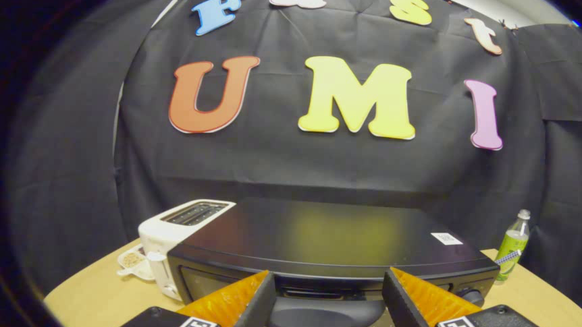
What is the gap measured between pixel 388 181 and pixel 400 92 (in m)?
0.322

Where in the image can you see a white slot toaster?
[175, 230]

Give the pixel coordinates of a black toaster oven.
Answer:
(337, 240)

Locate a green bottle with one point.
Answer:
(513, 244)

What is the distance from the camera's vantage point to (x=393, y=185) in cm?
53.7

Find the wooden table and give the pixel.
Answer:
[88, 300]

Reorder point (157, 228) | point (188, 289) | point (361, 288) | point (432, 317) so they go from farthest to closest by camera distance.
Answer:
1. point (157, 228)
2. point (188, 289)
3. point (361, 288)
4. point (432, 317)

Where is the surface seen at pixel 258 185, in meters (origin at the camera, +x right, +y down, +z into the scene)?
(-0.088, 0.066, 0.575)

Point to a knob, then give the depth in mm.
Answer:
(472, 294), 106 mm

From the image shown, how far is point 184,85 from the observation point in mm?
626

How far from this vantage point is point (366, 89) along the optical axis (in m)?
0.583

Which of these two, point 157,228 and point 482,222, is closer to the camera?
point 157,228

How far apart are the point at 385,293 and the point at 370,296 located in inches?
0.92

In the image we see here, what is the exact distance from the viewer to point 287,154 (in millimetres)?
581

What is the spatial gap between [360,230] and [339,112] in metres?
0.440

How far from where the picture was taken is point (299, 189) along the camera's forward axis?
56.3cm

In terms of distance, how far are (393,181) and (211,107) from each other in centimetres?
58.5

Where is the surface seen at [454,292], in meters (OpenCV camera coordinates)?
(0.139, 0.129, 0.114)

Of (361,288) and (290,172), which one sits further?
(290,172)

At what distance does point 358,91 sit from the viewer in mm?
585

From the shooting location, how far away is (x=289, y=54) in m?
0.617

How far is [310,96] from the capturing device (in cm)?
59.7
